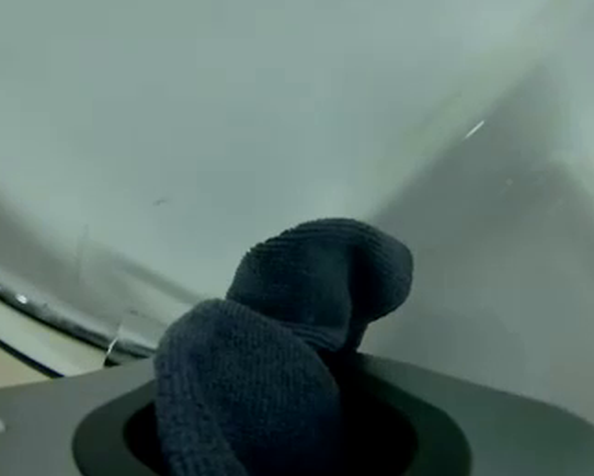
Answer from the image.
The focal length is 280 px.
**Question:** is the camera less than 1 inch away from point <438, 28>
Write 1 for yes and 0 for no.
**Answer:** 0

**Question:** Give me the range from the camera to point <431, 63>. Answer in inches. Number only.
**Answer:** 3.8

**Question:** Please tell me the depth of point <232, 67> as seen from the camera. Answer in inches. Number only.
**Answer:** 4.1

**Question:** Looking at this photo, what's the depth of point <337, 171>, in inches? Number only.
**Answer:** 5.3

**Question:** Quick one: depth of point <256, 181>, in inches? Number only.
**Answer:** 5.6

